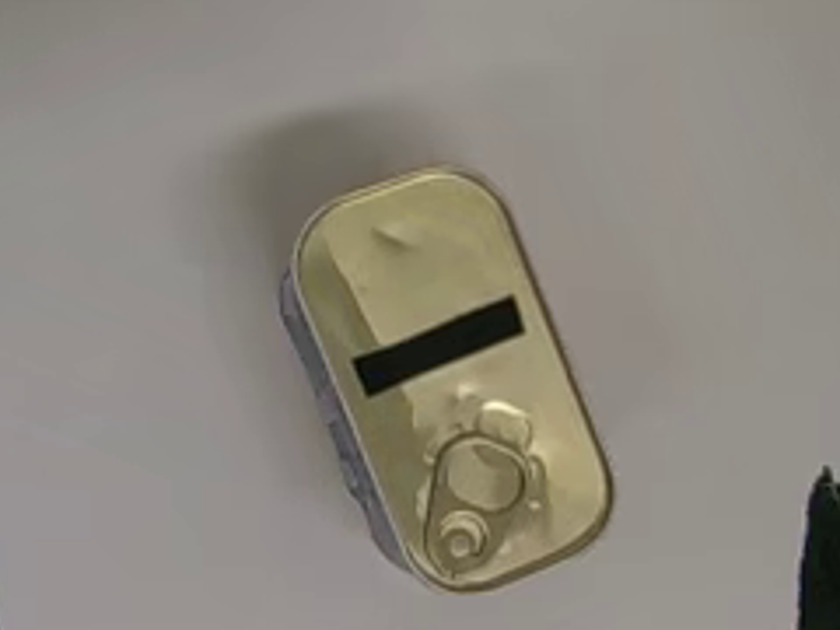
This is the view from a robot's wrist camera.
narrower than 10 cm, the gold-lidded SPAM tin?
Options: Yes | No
Yes
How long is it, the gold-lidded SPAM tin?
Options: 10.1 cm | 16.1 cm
10.1 cm
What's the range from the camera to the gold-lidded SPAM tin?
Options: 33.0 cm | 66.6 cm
33.0 cm
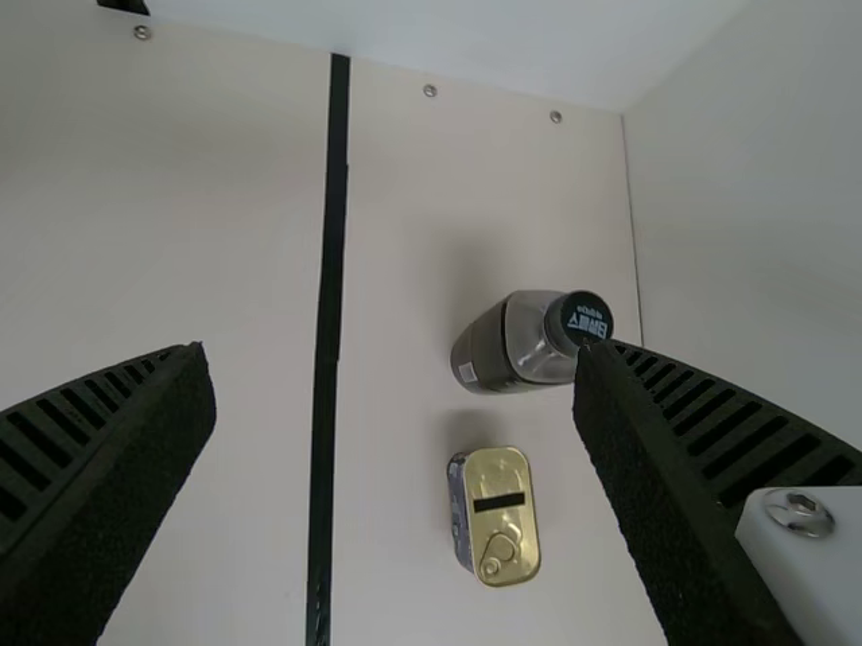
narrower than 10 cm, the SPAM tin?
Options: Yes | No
Yes
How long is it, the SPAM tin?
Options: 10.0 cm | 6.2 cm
10.0 cm
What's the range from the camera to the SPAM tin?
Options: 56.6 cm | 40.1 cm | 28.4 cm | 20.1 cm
40.1 cm
